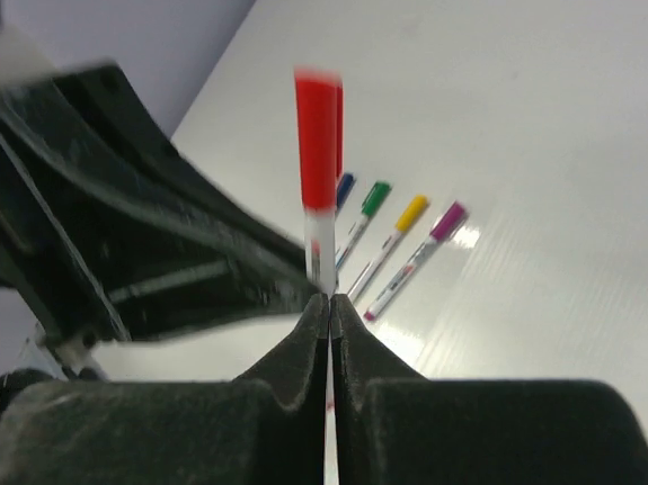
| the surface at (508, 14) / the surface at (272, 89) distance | 13.2 in |
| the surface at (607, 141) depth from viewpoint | 14.6 in |
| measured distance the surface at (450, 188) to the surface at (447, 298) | 4.5 in |
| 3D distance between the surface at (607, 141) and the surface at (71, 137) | 15.7 in |
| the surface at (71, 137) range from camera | 5.7 in |
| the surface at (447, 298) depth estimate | 15.4 in |
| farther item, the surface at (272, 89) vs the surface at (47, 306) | The surface at (272, 89) |
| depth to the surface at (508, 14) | 19.1 in |
